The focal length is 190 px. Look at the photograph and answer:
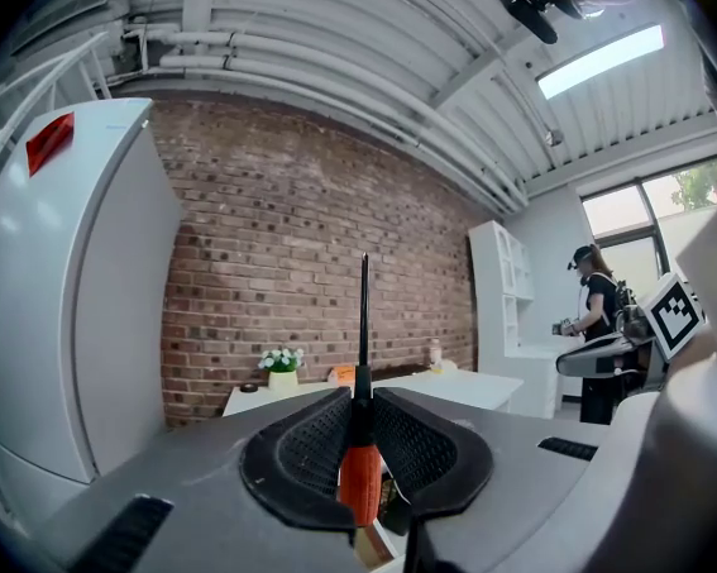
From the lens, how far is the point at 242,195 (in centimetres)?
84.6

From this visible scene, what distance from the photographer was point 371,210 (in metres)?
1.214

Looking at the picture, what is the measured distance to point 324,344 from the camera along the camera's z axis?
93.1 centimetres

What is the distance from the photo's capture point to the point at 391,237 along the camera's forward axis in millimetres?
1256

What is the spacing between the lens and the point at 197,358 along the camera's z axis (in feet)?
2.131

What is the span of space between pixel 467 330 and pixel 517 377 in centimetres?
56.5

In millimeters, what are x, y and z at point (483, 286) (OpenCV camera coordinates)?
(1088, -8, 1499)

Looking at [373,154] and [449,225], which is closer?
[373,154]

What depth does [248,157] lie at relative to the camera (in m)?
0.882

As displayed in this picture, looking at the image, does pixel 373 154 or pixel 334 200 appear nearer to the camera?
pixel 334 200

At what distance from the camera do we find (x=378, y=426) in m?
0.090

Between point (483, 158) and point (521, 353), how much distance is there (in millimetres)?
1788

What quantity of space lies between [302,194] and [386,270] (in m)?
0.667

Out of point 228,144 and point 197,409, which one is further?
point 228,144

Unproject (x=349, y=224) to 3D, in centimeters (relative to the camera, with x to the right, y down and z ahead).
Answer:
(-5.3, -37.1, 111.9)

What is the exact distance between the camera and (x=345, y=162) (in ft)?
3.892

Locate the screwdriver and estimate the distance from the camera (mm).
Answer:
[361, 458], 89 mm

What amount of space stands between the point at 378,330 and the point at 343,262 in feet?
1.455
